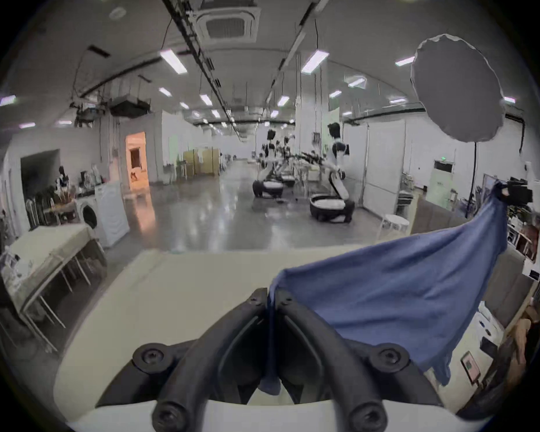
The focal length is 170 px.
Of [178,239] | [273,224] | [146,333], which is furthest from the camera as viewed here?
[273,224]

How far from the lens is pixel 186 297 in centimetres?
58.7

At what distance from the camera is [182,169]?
649.1cm

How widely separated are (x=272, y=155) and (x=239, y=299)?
128.32 inches

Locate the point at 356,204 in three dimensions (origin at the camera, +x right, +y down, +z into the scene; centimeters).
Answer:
(191.3, -24.7, 331.7)

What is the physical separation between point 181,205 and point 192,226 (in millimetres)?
1321

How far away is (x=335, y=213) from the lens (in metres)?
2.390

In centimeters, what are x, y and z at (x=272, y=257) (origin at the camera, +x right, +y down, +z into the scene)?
(1.3, 23.2, 89.7)

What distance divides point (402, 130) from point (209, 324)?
3177 millimetres

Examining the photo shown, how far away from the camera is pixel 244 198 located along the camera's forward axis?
3879 mm

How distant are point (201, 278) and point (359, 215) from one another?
2.921 m

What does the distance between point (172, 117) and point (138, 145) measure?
1.849 meters

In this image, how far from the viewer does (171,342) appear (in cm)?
37.9

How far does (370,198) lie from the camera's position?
2897 mm

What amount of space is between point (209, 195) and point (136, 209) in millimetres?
1950

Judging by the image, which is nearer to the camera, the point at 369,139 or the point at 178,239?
the point at 178,239

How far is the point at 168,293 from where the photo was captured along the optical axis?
589mm

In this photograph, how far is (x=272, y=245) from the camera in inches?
76.87

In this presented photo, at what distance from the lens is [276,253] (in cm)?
93.3

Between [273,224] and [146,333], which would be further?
[273,224]

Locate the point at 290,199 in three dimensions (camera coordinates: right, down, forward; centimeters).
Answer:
(46.4, -37.2, 373.9)

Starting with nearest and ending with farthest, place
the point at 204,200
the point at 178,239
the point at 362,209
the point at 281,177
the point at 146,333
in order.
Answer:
the point at 146,333 → the point at 178,239 → the point at 362,209 → the point at 204,200 → the point at 281,177

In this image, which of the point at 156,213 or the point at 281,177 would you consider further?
the point at 281,177
